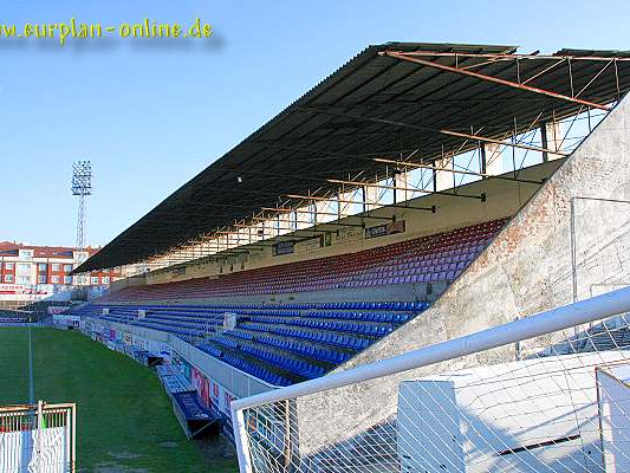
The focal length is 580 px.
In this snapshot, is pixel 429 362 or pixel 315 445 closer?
pixel 429 362

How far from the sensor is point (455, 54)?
9460 mm

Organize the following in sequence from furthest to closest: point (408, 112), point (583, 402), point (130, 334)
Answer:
point (130, 334) → point (408, 112) → point (583, 402)

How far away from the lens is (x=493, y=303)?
823 cm

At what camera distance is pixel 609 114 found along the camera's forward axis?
9.23 metres

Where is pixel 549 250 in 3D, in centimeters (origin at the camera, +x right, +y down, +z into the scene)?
(342, 20, 852)

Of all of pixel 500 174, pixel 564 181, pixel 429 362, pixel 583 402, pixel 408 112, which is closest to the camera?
pixel 429 362

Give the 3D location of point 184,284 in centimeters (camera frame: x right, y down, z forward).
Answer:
(-945, 348, 4228)

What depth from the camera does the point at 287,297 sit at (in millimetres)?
21325

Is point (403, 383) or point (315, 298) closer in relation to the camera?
point (403, 383)

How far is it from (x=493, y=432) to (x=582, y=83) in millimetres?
10146

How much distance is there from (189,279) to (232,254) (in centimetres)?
910

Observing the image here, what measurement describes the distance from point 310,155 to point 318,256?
38.6ft

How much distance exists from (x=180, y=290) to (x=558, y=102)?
30.9 meters

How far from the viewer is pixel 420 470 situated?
551 centimetres

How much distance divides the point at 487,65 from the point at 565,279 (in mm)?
4203

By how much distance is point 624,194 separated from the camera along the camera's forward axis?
9148mm

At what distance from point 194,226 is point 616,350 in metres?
21.9

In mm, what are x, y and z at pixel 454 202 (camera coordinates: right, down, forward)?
(4331, -1046, 18107)

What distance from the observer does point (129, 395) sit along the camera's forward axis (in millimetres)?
15547

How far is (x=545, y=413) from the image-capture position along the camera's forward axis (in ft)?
17.9

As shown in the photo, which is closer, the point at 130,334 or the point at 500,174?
the point at 500,174

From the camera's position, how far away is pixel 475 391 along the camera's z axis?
213 inches
